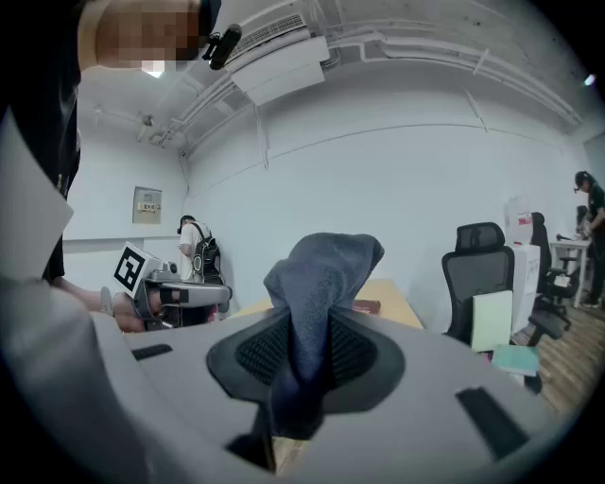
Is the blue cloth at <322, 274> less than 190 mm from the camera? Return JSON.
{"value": true}
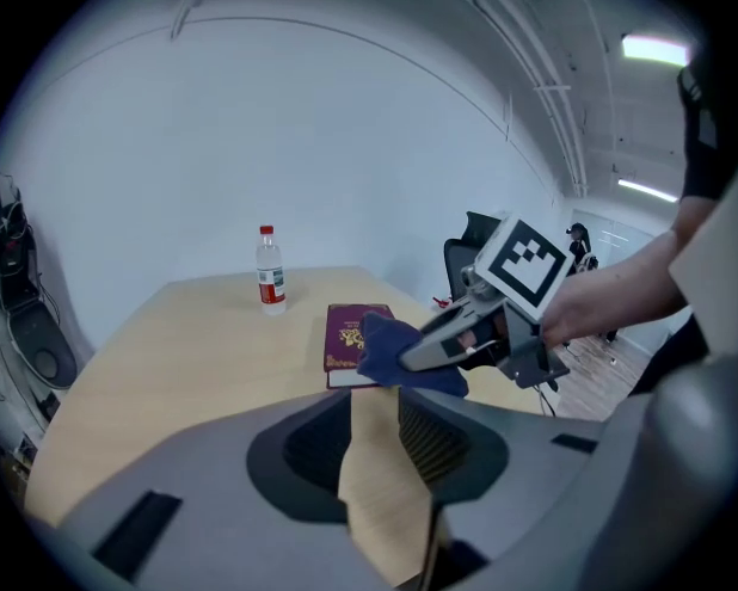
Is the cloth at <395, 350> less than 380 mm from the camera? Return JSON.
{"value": true}
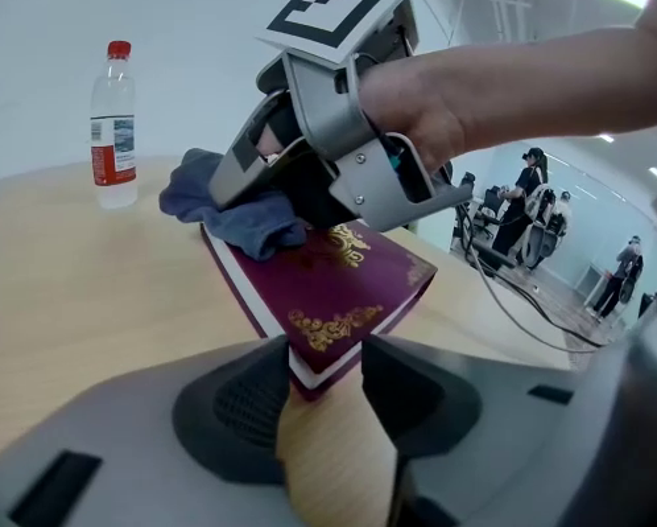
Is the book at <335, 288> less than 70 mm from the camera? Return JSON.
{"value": false}
